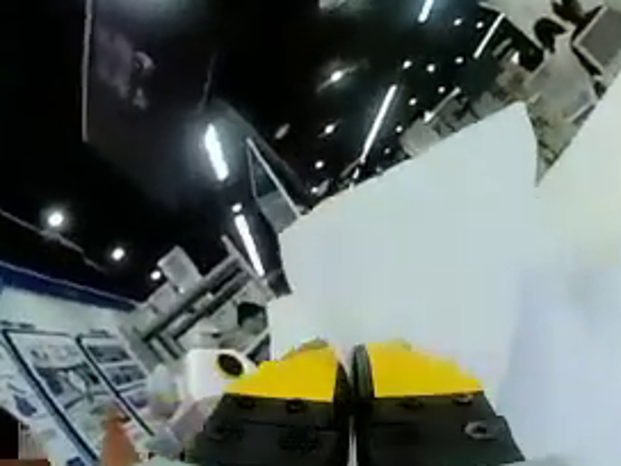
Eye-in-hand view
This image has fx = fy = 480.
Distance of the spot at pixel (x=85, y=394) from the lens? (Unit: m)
2.81

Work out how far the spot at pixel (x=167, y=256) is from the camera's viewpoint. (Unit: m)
5.04

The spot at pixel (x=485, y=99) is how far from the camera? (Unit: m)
4.64

